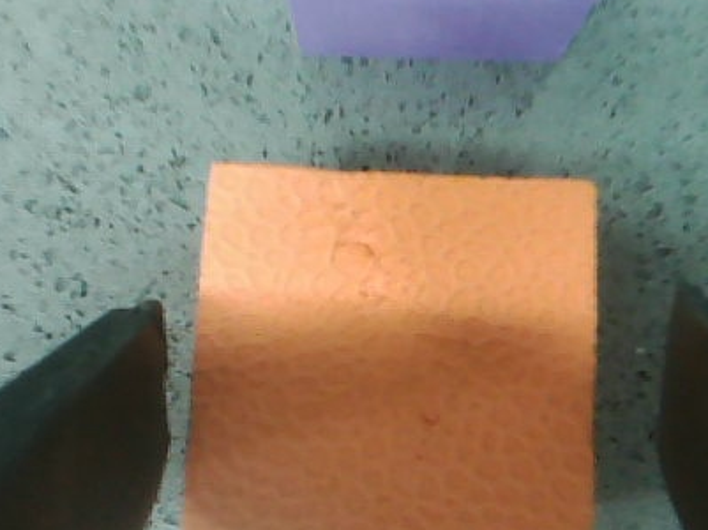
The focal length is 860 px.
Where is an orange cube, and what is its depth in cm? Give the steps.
Position in the image: (394, 382)
Opposite edges: (194, 369), (591, 389)
Size in the image = √((591 − 194)² + (389 − 369)²) = 398 px
True size ≈ 5.8 cm
Distance from the camera = focal length × true size / size in the image = 860 × 5.8 / 398 = 12.5 cm
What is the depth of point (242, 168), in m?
0.13
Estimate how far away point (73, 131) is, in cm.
19.4
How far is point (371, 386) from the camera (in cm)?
12.6
